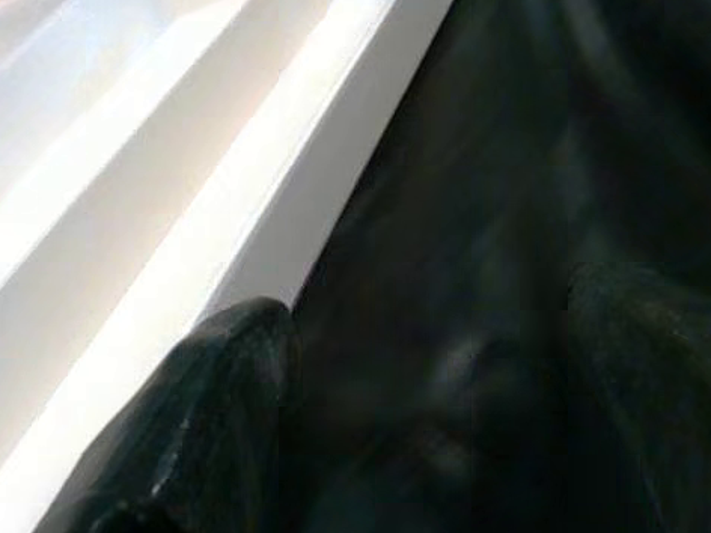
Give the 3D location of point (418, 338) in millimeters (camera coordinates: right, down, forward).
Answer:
(14, 16, 134)

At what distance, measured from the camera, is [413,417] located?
0.402ft

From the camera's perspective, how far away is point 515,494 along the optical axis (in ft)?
0.358

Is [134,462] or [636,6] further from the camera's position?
[636,6]

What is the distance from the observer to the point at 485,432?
117 millimetres

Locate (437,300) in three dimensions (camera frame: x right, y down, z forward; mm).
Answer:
(19, 8, 139)

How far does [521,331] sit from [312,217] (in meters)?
0.054

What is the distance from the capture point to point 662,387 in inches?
2.95

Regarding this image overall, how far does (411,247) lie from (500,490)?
0.201 feet

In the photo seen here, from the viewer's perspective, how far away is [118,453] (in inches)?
2.49

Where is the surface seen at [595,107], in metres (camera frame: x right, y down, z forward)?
(0.070, -0.046, 0.173)

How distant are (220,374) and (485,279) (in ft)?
0.268

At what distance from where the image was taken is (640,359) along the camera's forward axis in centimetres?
7.9

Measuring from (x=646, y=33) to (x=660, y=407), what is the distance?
16.0cm

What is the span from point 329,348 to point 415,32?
10.8 centimetres

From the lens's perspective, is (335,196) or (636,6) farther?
(636,6)

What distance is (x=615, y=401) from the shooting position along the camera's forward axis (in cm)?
8.8

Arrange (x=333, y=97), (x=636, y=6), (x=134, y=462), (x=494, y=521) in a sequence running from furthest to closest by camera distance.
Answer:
1. (x=636, y=6)
2. (x=333, y=97)
3. (x=494, y=521)
4. (x=134, y=462)

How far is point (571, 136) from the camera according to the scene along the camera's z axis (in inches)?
6.58

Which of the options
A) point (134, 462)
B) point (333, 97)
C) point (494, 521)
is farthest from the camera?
point (333, 97)

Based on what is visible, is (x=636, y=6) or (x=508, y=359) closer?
(x=508, y=359)

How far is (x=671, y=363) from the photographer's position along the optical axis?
0.237ft
